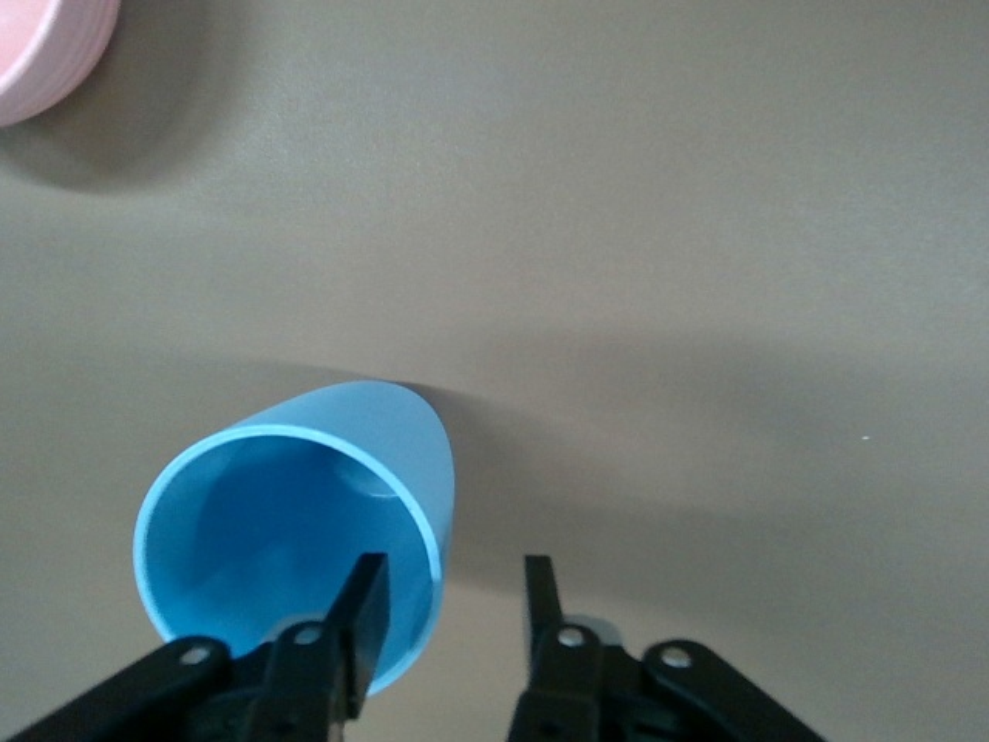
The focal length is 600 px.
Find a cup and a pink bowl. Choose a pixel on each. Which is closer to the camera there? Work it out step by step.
Cup: pixel (255, 524), depth ≈ 19.9 cm
Pink bowl: pixel (53, 39), depth ≈ 17.4 cm
Comparison: 17.4 < 19.9
Answer: pink bowl
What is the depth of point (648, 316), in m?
0.24
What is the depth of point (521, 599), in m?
0.27
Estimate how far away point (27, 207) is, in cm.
23.8
